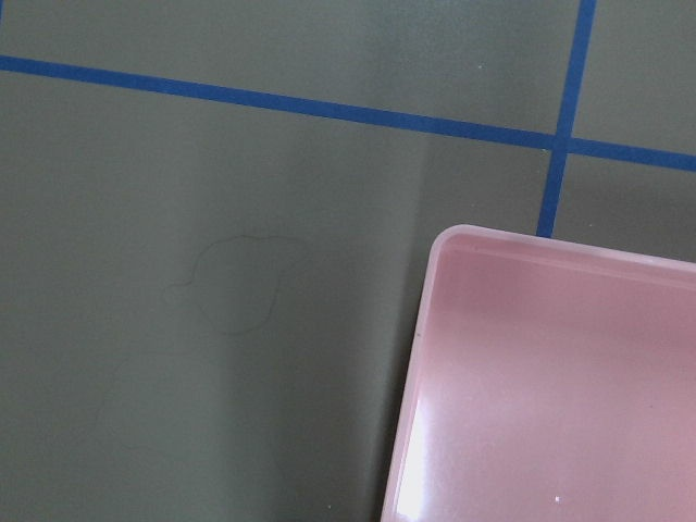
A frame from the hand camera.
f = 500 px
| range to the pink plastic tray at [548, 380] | 33.0 centimetres |
